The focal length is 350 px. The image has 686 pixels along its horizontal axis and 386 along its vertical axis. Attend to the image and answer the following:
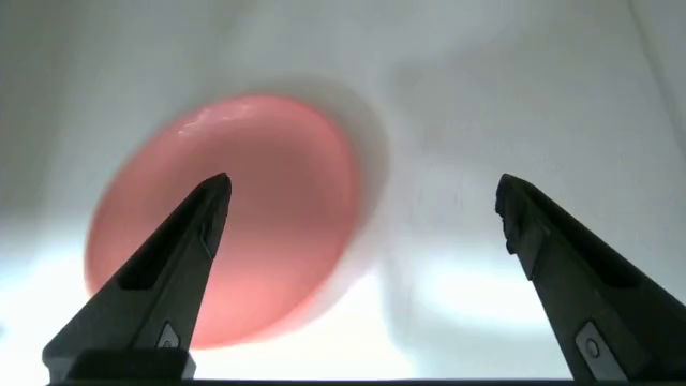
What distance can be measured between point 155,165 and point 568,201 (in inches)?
10.31

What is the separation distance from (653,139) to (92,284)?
1.111 ft

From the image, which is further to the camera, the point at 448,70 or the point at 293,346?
the point at 448,70

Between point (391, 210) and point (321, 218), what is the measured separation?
0.136 ft

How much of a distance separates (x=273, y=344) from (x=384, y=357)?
5.4cm

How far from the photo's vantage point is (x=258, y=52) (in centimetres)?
28.0

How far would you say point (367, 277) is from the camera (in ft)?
0.580

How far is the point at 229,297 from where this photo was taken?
198 mm

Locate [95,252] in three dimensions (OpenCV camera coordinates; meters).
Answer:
(-0.163, 0.039, 0.232)

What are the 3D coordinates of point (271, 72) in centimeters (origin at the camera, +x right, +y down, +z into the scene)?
(-5.2, -9.3, 26.6)

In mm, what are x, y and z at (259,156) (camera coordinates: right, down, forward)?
(-54, -25, 233)

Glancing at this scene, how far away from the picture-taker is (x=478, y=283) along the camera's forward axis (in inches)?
6.51

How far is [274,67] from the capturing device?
0.880ft

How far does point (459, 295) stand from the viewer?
16.5 centimetres

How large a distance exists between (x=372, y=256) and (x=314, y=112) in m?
0.110

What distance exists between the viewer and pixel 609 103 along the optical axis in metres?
0.195

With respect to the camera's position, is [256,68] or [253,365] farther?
[256,68]

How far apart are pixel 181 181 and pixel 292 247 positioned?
101 millimetres

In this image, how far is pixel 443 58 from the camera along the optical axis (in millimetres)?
236

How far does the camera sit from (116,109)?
0.955 ft
